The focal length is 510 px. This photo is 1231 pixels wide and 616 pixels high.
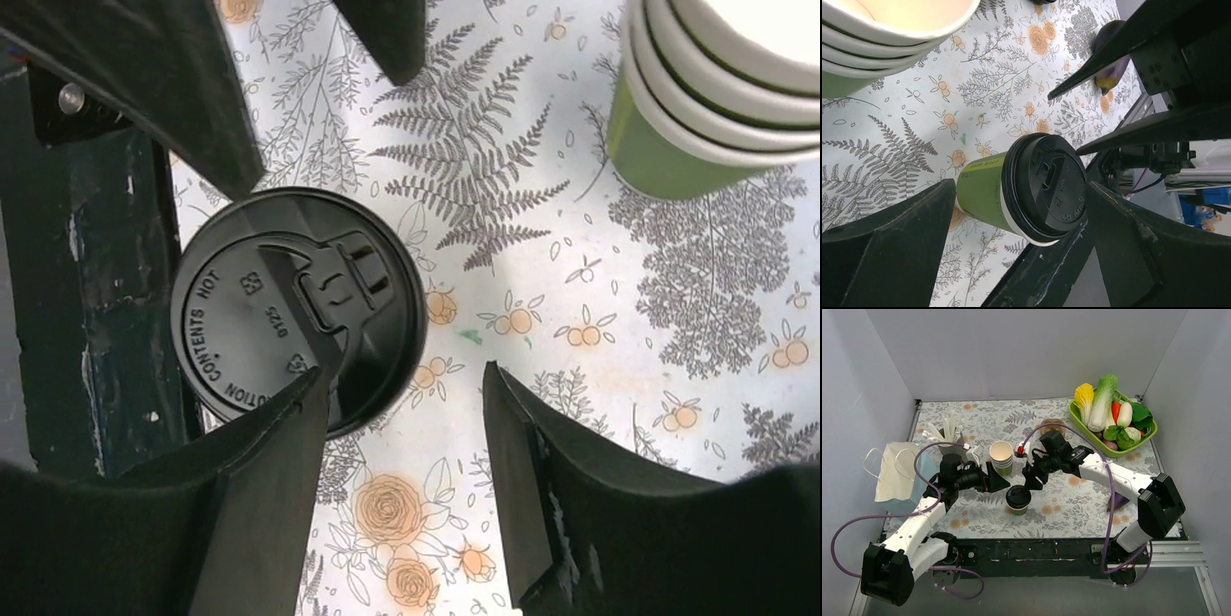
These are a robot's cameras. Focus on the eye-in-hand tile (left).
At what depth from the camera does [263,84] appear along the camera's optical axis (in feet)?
0.994

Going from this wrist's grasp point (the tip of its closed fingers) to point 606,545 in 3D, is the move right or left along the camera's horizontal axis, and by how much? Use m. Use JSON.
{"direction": "right", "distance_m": 0.024}

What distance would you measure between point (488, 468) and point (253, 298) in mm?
166

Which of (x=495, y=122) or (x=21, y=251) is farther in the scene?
(x=21, y=251)

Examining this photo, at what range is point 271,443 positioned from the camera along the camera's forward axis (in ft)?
0.296

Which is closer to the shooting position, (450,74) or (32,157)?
(450,74)

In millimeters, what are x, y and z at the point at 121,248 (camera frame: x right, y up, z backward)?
(-187, 42, -323)

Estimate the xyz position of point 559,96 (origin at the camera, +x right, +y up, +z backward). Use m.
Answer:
(0.079, 0.115, -0.267)

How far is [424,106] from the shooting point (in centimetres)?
28.2

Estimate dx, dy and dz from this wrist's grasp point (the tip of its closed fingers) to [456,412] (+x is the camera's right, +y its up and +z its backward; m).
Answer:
(0.027, -0.035, -0.126)

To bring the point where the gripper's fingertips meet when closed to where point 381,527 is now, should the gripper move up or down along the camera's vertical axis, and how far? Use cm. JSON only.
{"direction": "down", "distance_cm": 10.1}

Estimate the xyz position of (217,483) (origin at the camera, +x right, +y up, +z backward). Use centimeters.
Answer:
(-2.6, -2.3, -6.8)

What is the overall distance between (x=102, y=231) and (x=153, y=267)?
4.4 centimetres

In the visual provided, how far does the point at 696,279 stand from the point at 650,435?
8.2 cm

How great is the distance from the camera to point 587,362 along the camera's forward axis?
0.858 ft

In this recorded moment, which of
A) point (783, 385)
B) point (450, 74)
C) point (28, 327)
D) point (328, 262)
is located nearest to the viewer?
point (328, 262)

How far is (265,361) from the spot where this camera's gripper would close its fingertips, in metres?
0.051

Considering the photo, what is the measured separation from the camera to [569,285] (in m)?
0.264

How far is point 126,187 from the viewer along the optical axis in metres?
0.324

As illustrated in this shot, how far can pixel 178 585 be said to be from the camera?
6.0cm

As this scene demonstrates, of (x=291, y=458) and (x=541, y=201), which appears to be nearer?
(x=291, y=458)

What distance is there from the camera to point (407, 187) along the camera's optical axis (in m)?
0.283

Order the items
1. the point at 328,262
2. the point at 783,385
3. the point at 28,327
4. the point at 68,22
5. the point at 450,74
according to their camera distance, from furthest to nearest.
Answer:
the point at 28,327 → the point at 450,74 → the point at 783,385 → the point at 328,262 → the point at 68,22

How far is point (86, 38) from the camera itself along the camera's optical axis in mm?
96

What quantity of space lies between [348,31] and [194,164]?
223 mm

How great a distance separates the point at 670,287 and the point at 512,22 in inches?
6.51

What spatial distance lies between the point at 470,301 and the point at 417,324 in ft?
0.379
